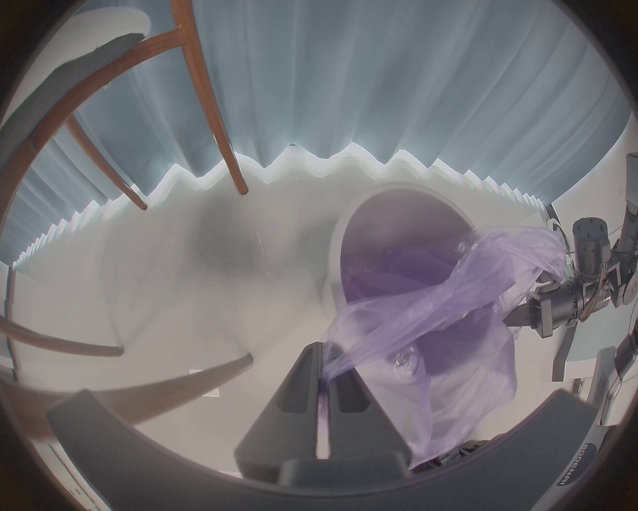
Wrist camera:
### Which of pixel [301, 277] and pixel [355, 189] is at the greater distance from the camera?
Pixel [355, 189]

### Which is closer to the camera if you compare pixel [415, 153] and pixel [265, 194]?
Pixel [265, 194]

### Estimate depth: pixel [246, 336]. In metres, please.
0.339 meters

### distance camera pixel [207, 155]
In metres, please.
0.399 meters

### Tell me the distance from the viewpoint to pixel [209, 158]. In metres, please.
0.411 meters

